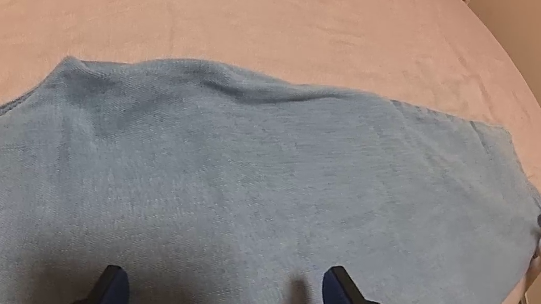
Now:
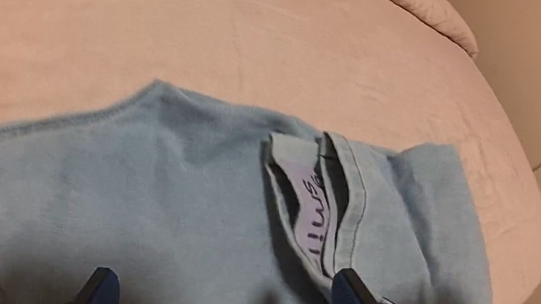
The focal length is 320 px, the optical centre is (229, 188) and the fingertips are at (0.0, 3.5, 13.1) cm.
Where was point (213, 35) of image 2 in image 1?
out of view
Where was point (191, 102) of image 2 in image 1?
[88, 70]
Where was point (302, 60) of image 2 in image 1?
[252, 9]
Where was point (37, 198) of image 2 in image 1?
out of view
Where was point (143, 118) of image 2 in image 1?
[50, 100]
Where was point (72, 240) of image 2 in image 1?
out of view
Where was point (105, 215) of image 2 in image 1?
[4, 209]
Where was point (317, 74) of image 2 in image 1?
[272, 21]
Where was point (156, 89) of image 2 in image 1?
[60, 66]
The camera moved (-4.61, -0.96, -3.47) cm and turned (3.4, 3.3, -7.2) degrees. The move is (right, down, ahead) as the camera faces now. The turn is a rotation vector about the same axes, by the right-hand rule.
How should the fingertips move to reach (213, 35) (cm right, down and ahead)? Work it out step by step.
Match in image 1: out of view, so can't triangulate
Estimated depth ≈ 24.8 cm
Right of the camera ≈ -1.3 cm
Down from the camera ≈ -13.0 cm
From the fingertips = (right, down, depth) - fingertips = (-1.3, -13.0, 24.8) - (0.0, 3.5, 13.1) = (-1.3, -16.5, 11.7) cm
Between the fingers? no
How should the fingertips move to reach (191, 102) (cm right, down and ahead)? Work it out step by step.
Match in image 1: (88, 70)
Lens distortion: too large to triangulate
Estimated depth ≈ 17.3 cm
Right of the camera ≈ -2.1 cm
Down from the camera ≈ -4.8 cm
From the fingertips = (right, down, depth) - fingertips = (-2.1, -4.8, 17.3) - (0.0, 3.5, 13.1) = (-2.1, -8.3, 4.2) cm
Between the fingers? no
